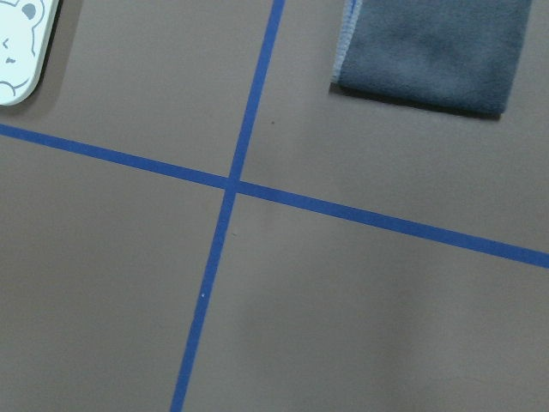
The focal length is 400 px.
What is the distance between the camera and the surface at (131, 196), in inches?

13.5 in

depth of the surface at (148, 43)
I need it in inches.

13.7 in

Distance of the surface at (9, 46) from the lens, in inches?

14.9 in

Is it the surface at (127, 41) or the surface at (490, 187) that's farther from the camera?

the surface at (127, 41)

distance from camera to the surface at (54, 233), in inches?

14.0 in

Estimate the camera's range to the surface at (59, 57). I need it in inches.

14.5 in

